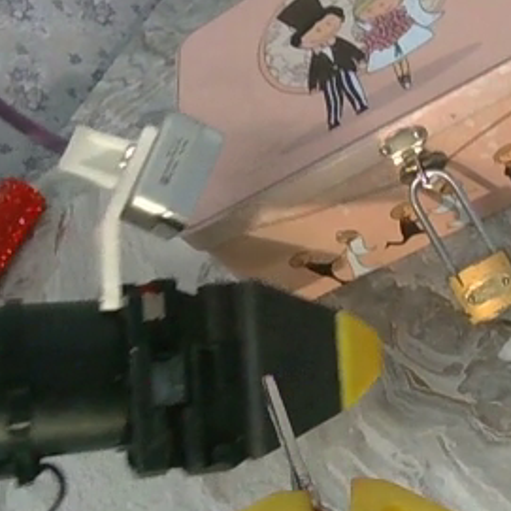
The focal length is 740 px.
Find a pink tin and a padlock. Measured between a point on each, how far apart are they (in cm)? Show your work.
Pink tin: at (481, 21), depth ≈ 32.7 cm
Padlock: at (487, 287), depth ≈ 33.0 cm
Offset in the image plane ≈ 11.8 cm
Depth offset = 33.0 − 32.7 = 0.3 cm
Total distance = √(offset in the image plane² + depth offset²) = √(11.8² + 0.3²) = 11.8 cm
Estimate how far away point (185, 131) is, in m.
0.274
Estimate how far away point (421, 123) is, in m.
0.320
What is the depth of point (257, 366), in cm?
24.4
